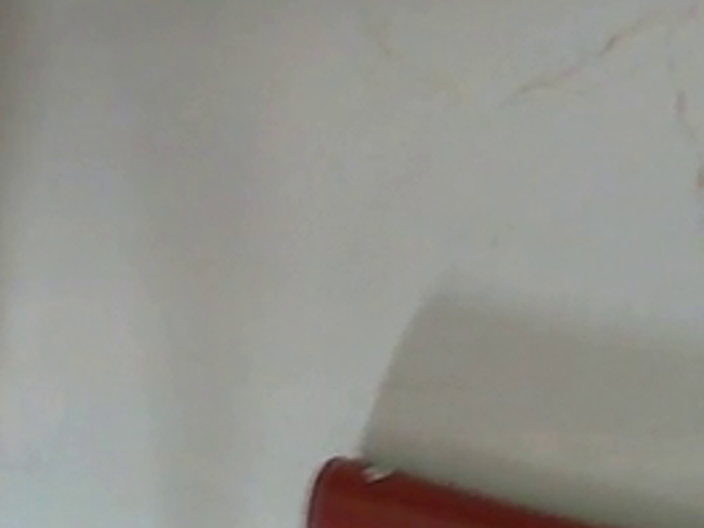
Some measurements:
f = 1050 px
Input: Kindly provide the distance between pixel (185, 60) and pixel (62, 60). [cm] Answer in a sentence.
Output: The real-world distance between pixel (185, 60) and pixel (62, 60) is approximately 5.3cm.
Input: Report the point-to-point distance between pixel (65, 142) and pixel (590, 428). [cm] Answer in a sentence.
Output: The straight-line distance between pixel (65, 142) and pixel (590, 428) is 18.4cm.
Input: Depth to pixel (548, 452), please. [cm] Answer in a sentence.
Output: The camera is separated from pixel (548, 452) by 26.0cm.
Input: Find the depth of pixel (492, 196). [cm] Answer in a sentence.
Output: Pixel (492, 196) appears at a camera distance of 25.0cm.
Input: what is distance of pixel (62, 60) to the camera
[cm] Answer in a sentence.
Output: From the lens, pixel (62, 60) is about 32.2cm away.
Input: Depth reading at pixel (185, 60)? [cm] Answer in a sentence.
Output: The distance between the lens and pixel (185, 60) is 29.2cm.
Input: What's the depth of pixel (412, 153) in this frame? [cm] Answer in a sentence.
Output: Relative to the camera, pixel (412, 153) sits at a depth of 25.9cm.
